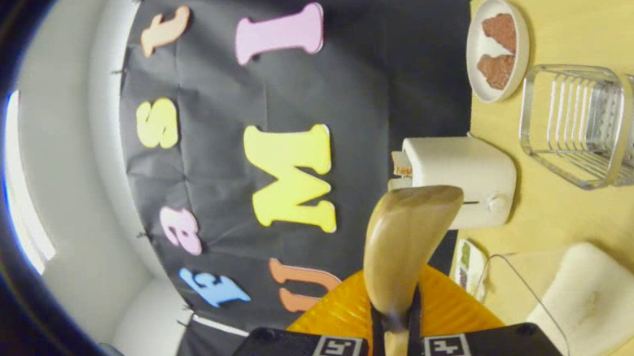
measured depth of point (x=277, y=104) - 0.73 m
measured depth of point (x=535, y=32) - 0.21 m
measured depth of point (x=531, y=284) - 0.26 m
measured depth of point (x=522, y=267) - 0.29 m
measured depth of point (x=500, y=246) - 0.38 m
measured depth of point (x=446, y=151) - 0.35 m
